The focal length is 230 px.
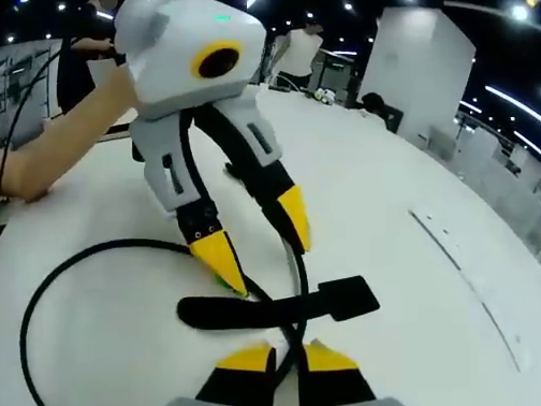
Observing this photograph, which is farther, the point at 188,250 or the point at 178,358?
the point at 188,250

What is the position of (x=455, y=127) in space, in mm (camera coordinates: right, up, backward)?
(2191, 1033, -1947)

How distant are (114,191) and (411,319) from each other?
324mm

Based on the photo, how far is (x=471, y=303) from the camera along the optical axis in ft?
0.513

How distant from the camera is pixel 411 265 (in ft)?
0.638

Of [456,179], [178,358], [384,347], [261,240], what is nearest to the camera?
[178,358]

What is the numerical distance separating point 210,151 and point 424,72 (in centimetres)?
293.9

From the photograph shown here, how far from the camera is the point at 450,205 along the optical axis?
370 millimetres

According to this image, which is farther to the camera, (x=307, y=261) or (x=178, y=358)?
(x=307, y=261)

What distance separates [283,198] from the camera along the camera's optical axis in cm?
15.5

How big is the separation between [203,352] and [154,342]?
0.031 metres

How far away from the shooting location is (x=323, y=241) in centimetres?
20.4

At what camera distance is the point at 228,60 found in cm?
10.1

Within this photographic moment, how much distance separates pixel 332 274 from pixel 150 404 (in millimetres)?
160

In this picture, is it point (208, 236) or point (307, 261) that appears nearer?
point (208, 236)

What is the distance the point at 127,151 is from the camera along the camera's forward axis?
12.09 inches

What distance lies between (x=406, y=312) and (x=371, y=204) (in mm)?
167

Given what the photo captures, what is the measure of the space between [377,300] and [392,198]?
21.3 centimetres

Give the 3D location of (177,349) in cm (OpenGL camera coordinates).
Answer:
(-5.5, -8.1, -10.1)

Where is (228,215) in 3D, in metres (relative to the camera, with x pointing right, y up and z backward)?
(-0.040, -0.011, -0.212)

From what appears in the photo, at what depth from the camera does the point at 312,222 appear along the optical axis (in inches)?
8.87

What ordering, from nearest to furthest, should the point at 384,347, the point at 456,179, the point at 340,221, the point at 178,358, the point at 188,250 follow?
the point at 178,358
the point at 384,347
the point at 188,250
the point at 340,221
the point at 456,179

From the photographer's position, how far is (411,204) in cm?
31.8
